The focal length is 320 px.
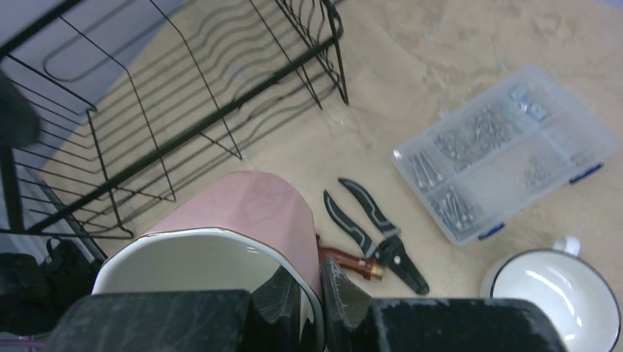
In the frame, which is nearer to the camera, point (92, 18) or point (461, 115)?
point (461, 115)

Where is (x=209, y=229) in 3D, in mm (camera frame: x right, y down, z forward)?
(-34, 16, 101)

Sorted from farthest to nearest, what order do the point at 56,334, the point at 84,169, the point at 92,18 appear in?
1. the point at 84,169
2. the point at 92,18
3. the point at 56,334

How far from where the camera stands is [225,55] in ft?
1.793

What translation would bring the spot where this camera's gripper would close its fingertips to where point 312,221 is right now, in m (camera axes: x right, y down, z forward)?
(0.000, -0.014, 0.019)

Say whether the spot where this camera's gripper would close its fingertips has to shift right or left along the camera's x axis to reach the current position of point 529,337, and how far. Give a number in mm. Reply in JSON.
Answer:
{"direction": "right", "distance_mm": 22}

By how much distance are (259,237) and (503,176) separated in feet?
1.208

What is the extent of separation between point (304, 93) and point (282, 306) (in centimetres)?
44.2

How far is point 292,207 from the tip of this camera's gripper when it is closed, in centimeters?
2.5

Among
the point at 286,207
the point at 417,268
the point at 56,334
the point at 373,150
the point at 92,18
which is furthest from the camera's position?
the point at 92,18

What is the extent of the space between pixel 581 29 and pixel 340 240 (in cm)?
42.1

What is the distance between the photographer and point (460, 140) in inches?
15.70

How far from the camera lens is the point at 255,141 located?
489mm

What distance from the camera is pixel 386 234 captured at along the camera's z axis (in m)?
0.395

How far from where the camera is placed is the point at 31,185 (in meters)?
0.572

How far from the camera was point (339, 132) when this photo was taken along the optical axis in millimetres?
458

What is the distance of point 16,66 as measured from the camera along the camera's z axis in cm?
47.8

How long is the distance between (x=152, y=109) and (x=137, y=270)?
1.709ft

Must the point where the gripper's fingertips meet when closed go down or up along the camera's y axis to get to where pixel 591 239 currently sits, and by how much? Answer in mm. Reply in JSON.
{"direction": "down", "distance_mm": 30}

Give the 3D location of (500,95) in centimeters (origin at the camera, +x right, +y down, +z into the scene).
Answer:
(22.6, -10.4, 38.9)

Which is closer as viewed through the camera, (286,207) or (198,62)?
(286,207)

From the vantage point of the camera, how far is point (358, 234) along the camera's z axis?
40.2 cm

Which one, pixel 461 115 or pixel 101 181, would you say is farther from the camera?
pixel 101 181

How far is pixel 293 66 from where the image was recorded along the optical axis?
0.336m

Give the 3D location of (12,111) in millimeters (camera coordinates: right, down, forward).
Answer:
(-127, -29, 131)

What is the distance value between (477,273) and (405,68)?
0.958 feet

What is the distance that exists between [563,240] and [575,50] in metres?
0.262
